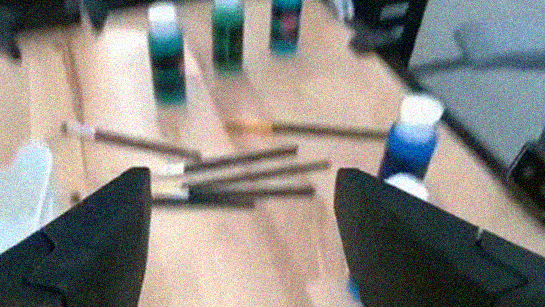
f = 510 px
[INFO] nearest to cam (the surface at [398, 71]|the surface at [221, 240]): surface at [221, 240]
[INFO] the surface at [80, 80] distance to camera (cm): 52.5
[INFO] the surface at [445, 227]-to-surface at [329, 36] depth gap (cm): 53.2
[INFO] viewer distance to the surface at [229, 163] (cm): 45.1
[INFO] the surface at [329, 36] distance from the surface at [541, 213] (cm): 29.8
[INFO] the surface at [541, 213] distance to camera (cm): 42.0
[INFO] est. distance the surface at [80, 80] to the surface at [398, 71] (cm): 34.5
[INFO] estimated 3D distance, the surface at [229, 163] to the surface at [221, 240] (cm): 8.1
